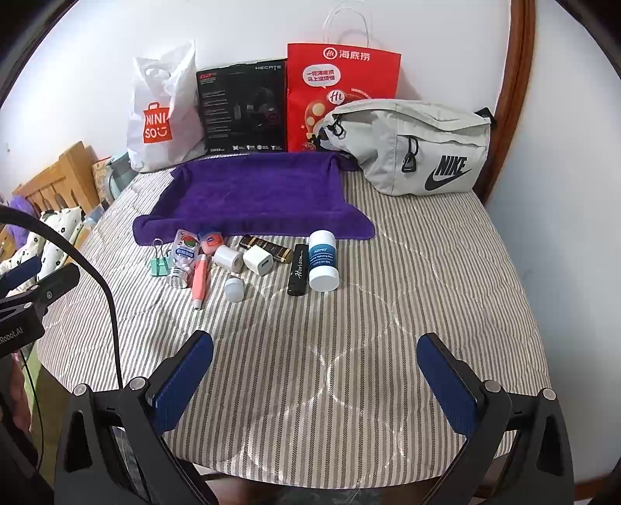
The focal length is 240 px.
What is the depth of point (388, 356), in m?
0.244
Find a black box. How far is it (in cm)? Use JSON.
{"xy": [242, 107], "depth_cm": 44.1}
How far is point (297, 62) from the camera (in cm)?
34.5
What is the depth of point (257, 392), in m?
0.215
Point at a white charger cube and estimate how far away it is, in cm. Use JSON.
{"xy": [257, 258], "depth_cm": 29.6}
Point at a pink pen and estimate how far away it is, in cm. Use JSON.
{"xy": [199, 286], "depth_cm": 28.1}
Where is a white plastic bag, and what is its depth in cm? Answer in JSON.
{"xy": [165, 128], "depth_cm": 40.4}
